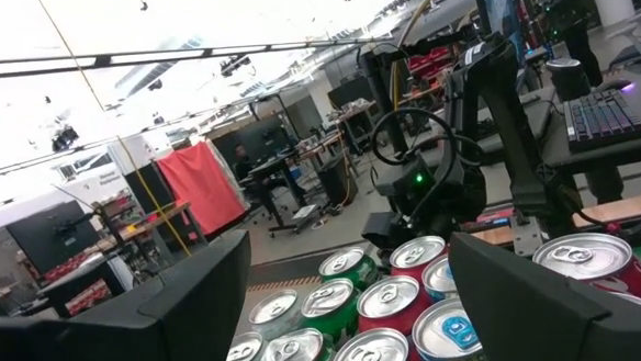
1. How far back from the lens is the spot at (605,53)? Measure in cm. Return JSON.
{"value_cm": 362}
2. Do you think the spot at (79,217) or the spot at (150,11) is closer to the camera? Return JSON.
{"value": "spot at (79,217)"}
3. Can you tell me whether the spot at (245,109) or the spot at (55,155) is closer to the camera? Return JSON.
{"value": "spot at (55,155)"}
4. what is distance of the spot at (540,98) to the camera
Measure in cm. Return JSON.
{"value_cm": 125}
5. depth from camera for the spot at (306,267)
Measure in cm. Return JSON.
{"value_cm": 344}
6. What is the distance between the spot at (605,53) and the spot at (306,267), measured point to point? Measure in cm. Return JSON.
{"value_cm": 372}
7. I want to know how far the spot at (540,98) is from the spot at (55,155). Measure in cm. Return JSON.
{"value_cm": 515}
